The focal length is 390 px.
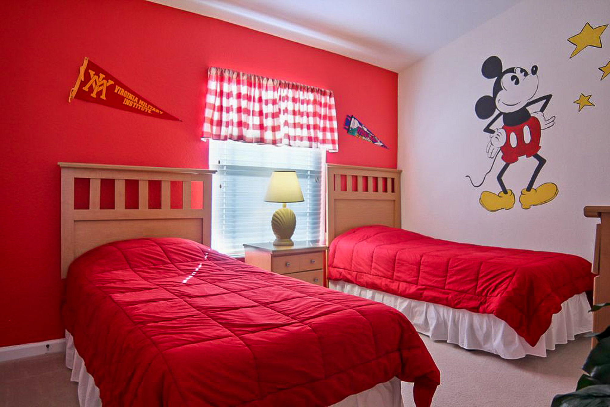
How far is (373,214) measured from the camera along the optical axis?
416 centimetres

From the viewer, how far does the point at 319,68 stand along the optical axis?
3816 mm

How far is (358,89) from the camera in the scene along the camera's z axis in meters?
4.13

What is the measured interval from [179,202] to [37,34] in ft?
4.56

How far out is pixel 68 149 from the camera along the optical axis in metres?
2.58

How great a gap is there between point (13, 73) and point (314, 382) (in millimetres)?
2538

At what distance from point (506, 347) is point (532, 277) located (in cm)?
44

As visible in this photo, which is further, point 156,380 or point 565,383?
point 565,383

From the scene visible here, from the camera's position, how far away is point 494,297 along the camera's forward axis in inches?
93.0

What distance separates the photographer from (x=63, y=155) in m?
2.56

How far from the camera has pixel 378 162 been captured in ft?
14.2

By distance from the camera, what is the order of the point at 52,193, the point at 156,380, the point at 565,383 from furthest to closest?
1. the point at 52,193
2. the point at 565,383
3. the point at 156,380

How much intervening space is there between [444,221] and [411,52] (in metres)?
1.77

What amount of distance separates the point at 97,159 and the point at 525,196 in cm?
338

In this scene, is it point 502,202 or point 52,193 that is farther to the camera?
point 502,202

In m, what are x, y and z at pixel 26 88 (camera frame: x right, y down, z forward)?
(-1.74, -0.72, 2.44)

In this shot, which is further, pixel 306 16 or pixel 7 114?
pixel 306 16

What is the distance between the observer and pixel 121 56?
9.05 ft

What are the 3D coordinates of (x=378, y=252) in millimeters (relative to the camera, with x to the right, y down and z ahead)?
(599, 398, 3174)

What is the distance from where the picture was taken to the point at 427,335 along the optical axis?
2811 millimetres

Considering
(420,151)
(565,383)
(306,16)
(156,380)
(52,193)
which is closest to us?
(156,380)

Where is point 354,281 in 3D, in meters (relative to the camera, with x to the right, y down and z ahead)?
(0.42, 0.66, 3.31)

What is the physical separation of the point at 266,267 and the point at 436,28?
2.67 metres
